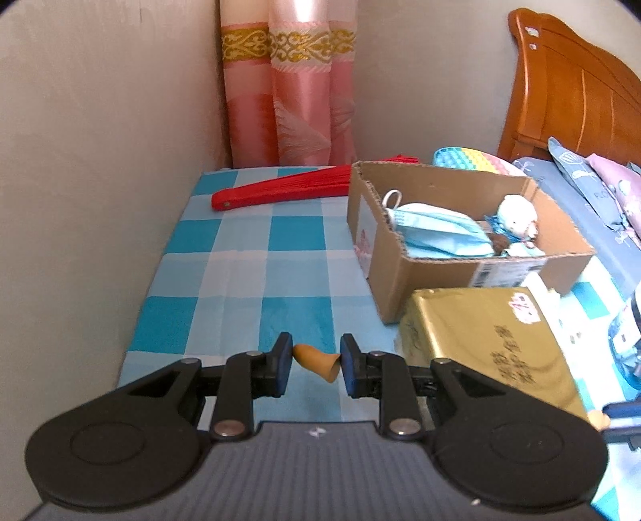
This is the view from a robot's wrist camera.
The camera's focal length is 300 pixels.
Prompt: How far does the surface at (333, 29) lie from the point of view of this shot (inches)?
Response: ~15.0 inches

Prompt: does the surface at (176, 301) sit closer to the lens than the surface at (205, 213) does
Response: yes

Prompt: What's the camera's distance to the surface at (87, 198) (inches)?
Response: ~5.8 inches

Prompt: Which lies at the greater depth: the surface at (495, 482) or the surface at (526, 366)?
Response: the surface at (526, 366)

Prompt: Is the surface at (424, 288) less than 20 inches out from the lens?
Response: yes

